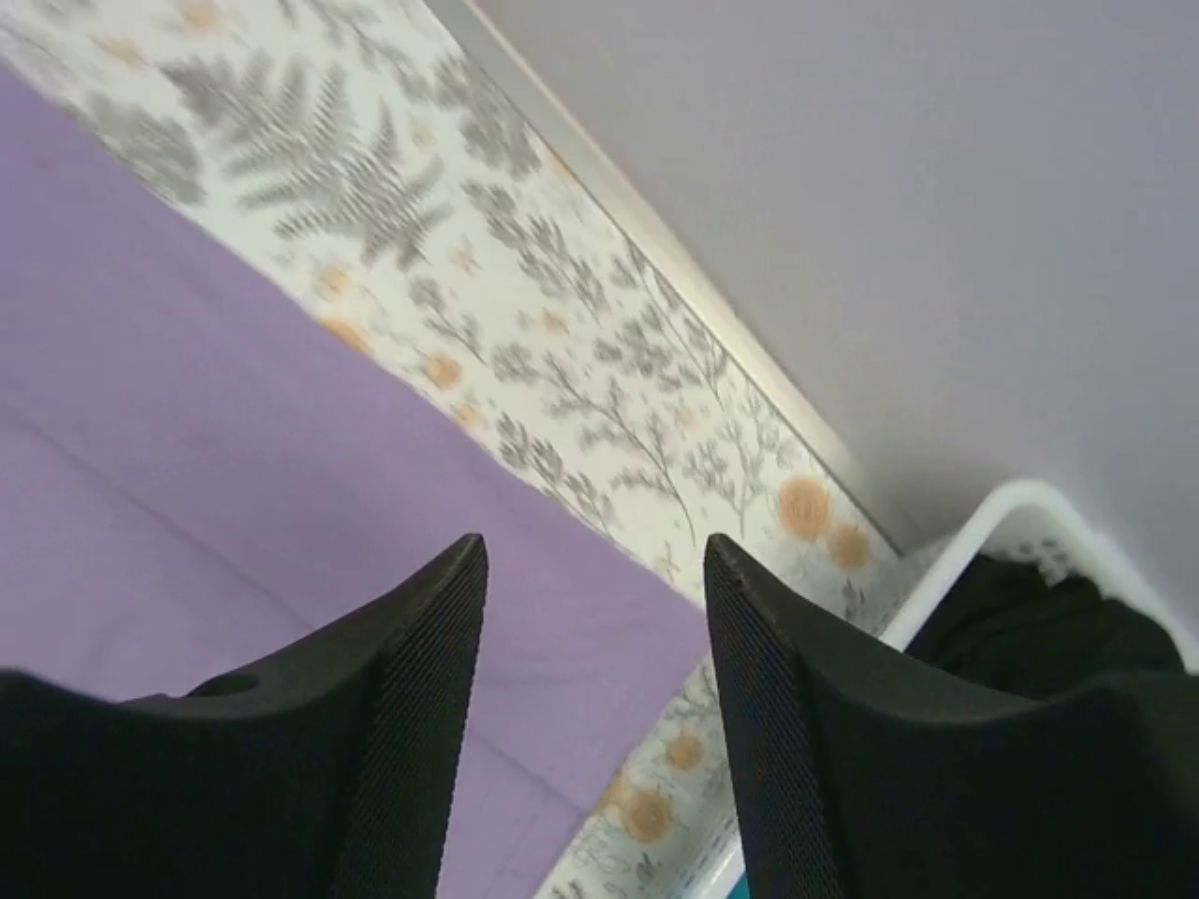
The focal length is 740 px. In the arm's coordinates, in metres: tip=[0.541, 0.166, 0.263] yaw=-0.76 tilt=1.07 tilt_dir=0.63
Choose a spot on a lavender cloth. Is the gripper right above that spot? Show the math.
Lavender cloth: pixel (222, 482)
Spot straight below the gripper: (445, 569)
Error right in the picture ≈ -0.110 m
Error up in the picture ≈ 0.040 m
Picture right, in the arm's axes = (cos(yaw), sin(yaw)) = (cos(-0.76), sin(-0.76)) = (0.725, -0.689)
Picture up, in the arm's axes = (-sin(yaw), cos(yaw)) = (0.689, 0.725)
Move = error right × picture right + error up × picture up = -0.110 × (0.725, -0.689) + 0.040 × (0.689, 0.725) = (-0.052, 0.105) m
New position = tip + move = (0.541, 0.166) + (-0.052, 0.105) = (0.489, 0.271) m
Distance to move = √((-0.052)² + 0.105²) = 0.117 m
Lined up (within 0.02 m)? 0.117 ≥ 0.02, so no
